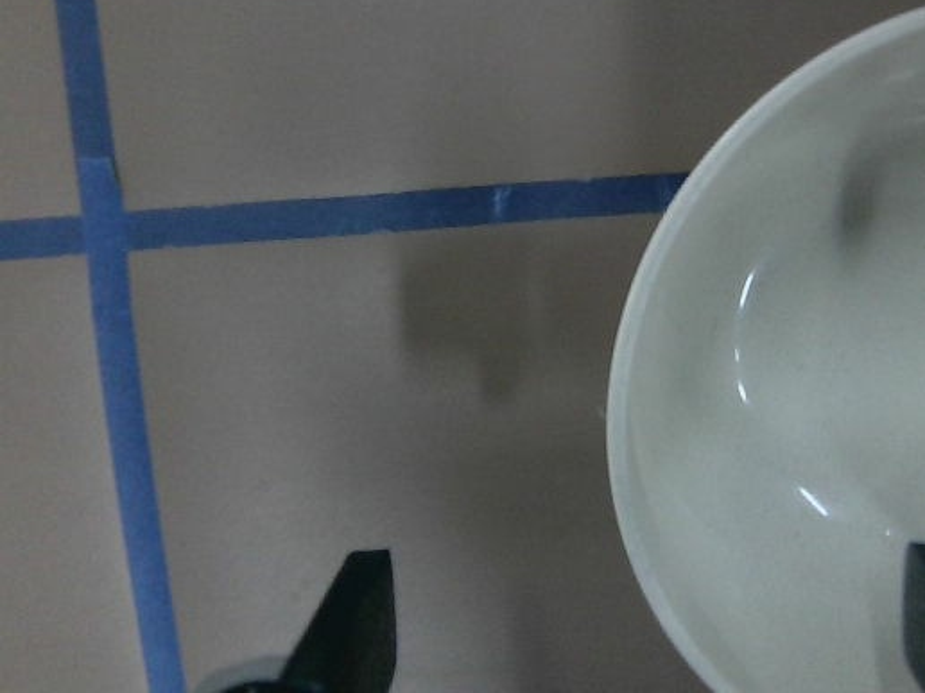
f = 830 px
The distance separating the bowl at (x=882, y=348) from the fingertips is 8.9 cm.
